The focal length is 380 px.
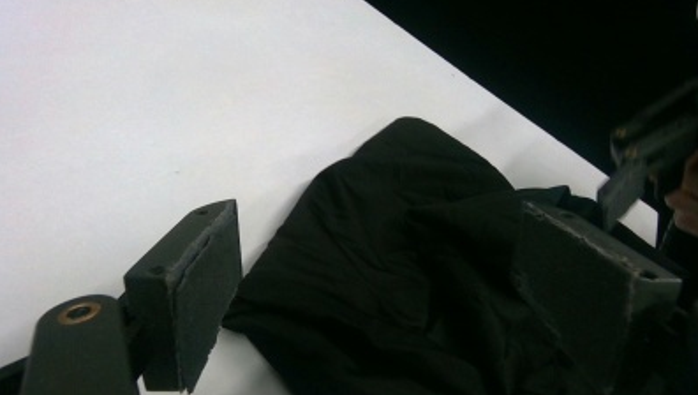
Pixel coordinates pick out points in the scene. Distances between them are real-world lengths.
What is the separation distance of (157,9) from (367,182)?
201 mm

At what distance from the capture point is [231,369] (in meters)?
0.129

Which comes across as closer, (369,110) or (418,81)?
(369,110)

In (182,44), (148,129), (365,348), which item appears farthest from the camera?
(182,44)

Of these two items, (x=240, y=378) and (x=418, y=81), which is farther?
(x=418, y=81)

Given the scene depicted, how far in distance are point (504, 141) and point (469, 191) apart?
13.0 cm

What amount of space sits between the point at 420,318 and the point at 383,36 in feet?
1.154

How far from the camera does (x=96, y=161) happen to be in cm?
16.6

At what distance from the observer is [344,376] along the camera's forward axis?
5.53 inches

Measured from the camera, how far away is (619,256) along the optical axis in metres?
0.069

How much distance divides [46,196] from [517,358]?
215mm

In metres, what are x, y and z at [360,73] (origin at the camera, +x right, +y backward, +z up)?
(0.010, -0.341, 0.111)

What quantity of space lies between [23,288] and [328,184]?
0.135 metres

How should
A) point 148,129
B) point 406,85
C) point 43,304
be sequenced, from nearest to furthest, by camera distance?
point 43,304, point 148,129, point 406,85

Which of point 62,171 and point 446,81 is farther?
point 446,81

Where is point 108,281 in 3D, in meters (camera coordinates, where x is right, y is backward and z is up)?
(-0.085, -0.134, -0.030)

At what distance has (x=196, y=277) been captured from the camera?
70 millimetres

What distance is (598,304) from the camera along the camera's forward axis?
0.069 meters

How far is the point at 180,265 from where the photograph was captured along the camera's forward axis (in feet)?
0.214

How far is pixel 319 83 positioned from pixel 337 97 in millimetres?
19

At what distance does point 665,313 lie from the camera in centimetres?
6.3

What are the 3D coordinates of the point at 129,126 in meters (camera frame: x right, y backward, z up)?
(-0.109, -0.188, 0.036)

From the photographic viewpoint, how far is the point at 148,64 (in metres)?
0.227
